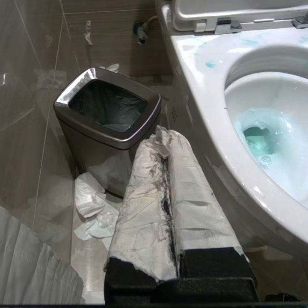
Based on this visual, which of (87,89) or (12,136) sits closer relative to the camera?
(12,136)

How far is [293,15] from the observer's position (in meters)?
0.592

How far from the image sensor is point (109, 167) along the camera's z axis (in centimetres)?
71.1

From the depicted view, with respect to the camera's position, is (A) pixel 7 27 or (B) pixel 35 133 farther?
(B) pixel 35 133

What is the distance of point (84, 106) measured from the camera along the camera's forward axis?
2.404 ft

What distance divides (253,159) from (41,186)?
423 mm

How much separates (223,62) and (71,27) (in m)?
0.627

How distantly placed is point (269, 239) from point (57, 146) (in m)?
0.539

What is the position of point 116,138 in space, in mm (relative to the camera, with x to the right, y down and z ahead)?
(-82, -34, 601)

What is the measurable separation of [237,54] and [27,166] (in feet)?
1.511

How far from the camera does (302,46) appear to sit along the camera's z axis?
1.922 ft

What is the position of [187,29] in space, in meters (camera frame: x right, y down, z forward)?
(0.066, -0.255, 0.582)

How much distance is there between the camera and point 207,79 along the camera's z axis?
1.727 feet

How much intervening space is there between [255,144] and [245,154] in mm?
276

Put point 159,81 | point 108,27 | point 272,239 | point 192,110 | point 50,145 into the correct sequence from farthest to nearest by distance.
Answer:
point 159,81
point 108,27
point 50,145
point 192,110
point 272,239

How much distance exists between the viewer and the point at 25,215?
48.9 centimetres

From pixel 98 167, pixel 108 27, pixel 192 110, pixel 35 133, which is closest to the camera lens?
pixel 192 110

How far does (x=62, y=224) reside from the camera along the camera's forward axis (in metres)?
0.708

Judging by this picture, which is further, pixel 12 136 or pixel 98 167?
pixel 98 167

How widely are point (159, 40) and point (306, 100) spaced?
58.6 cm

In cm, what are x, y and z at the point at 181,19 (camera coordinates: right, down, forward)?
(5.3, -26.5, 55.7)

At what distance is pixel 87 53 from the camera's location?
1.033 metres

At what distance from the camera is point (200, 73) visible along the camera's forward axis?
0.534 m
